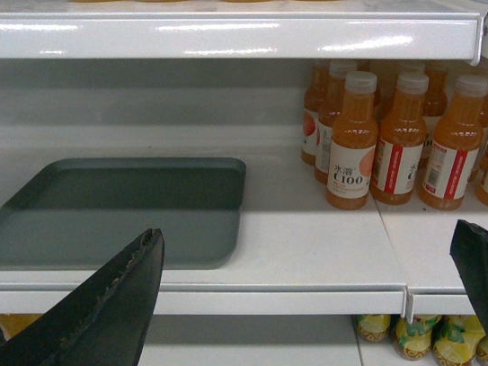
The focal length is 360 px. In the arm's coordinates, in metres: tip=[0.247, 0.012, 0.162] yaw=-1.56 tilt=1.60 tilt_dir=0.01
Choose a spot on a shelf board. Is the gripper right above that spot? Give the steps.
Shelf board: at (385, 22)
Spot straight below the gripper: below the picture
Offset right in the picture ≈ 0.069 m
Offset up in the picture ≈ 0.205 m
Picture right, in the arm's axes = (cos(yaw), sin(yaw)) = (cos(-1.56), sin(-1.56)) = (0.011, -1.000)
Picture up, in the arm's axes = (-sin(yaw), cos(yaw)) = (1.000, 0.011)
Move = offset right × picture right + offset up × picture up = 0.069 × (0.011, -1.000) + 0.205 × (1.000, 0.011) = (0.206, -0.067) m
Goal = tip + move = (0.247, 0.012) + (0.206, -0.067) = (0.453, -0.055) m
Length of the move = √(0.206² + (-0.067)²) = 0.217 m
Lined up (within 0.02 m)? 0.217 ≥ 0.02, so no
